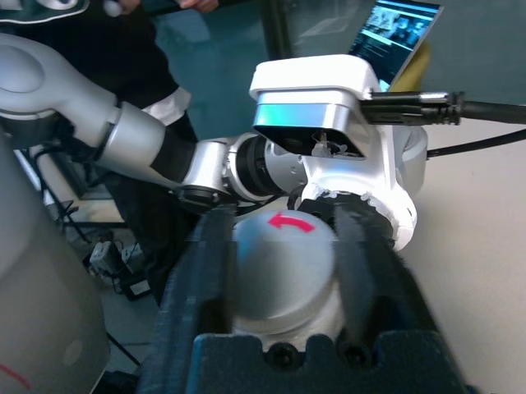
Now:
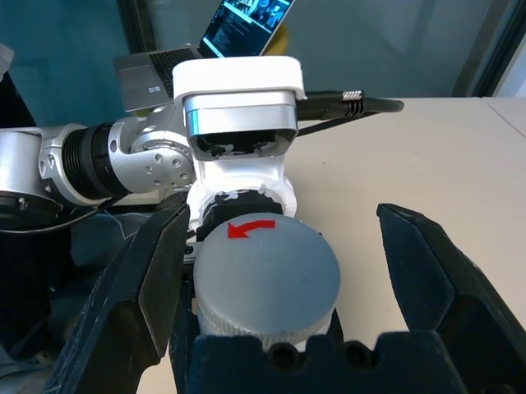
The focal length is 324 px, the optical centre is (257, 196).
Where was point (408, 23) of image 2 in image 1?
out of view
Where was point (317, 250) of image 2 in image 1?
moved
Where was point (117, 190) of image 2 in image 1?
[272, 188]
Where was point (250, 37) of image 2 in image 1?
[388, 58]
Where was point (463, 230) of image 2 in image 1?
out of view
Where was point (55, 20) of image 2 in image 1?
[217, 67]
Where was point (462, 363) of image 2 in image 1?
on the gripper
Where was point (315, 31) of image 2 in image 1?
[463, 45]
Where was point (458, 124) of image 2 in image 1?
out of view
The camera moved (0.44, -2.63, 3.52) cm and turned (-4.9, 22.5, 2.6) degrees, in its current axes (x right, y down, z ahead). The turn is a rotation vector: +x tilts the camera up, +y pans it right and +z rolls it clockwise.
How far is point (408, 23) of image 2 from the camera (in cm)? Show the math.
In image 1: out of view, so can't triangulate
Depth ≈ 121.2 cm
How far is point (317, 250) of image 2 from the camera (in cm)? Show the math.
In image 1: it moved, so can't triangulate
Depth ≈ 11.2 cm
